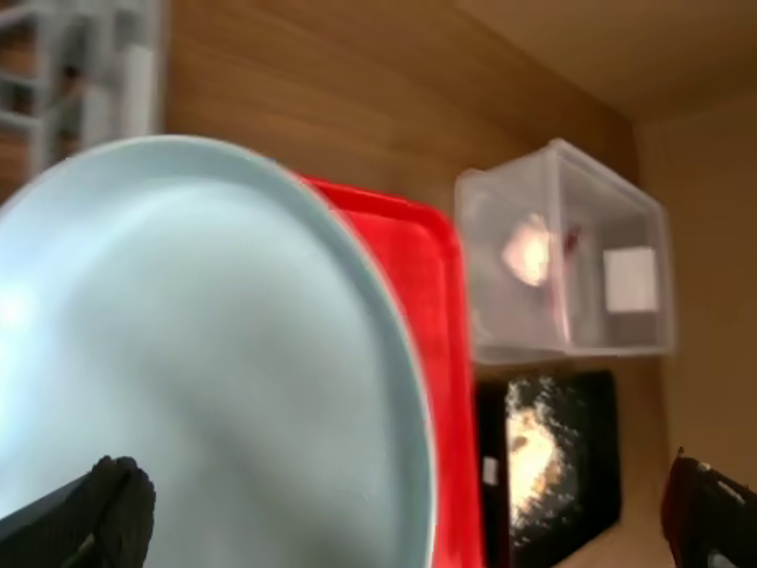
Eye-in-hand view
- L/R offset to the plain brown expanse at (371,91) from the tips?
- It comes to 29 mm left.
- Before grasping, in my camera's picture, do I need to go up or down to point straight at the plain brown expanse at (371,91)?
- The answer is up.
- What's the remaining forward stroke to the plain brown expanse at (371,91)?
- About 382 mm along the axis.
